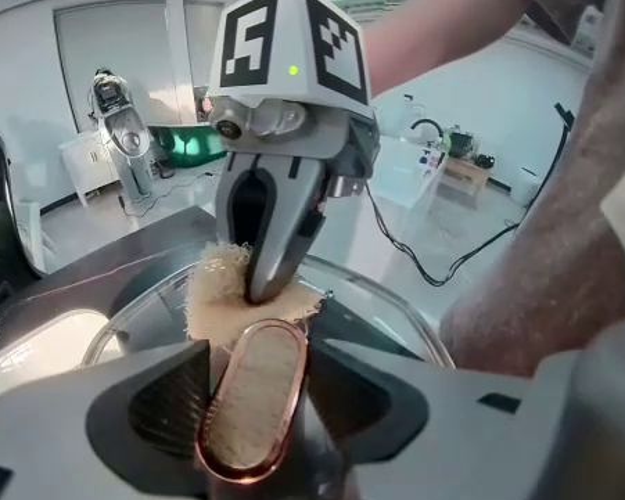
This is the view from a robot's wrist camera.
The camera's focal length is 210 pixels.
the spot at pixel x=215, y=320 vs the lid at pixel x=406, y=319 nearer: the spot at pixel x=215, y=320
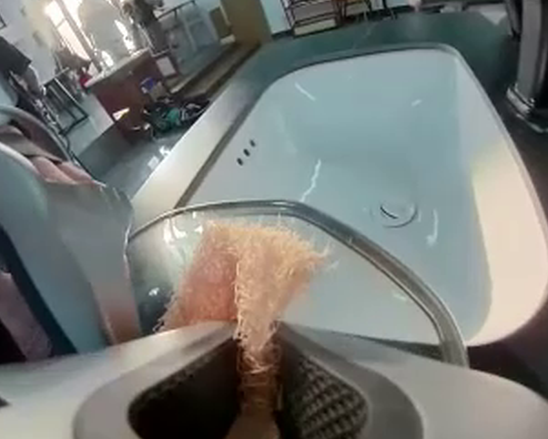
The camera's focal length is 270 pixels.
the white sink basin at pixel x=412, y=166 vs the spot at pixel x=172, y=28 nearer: the white sink basin at pixel x=412, y=166
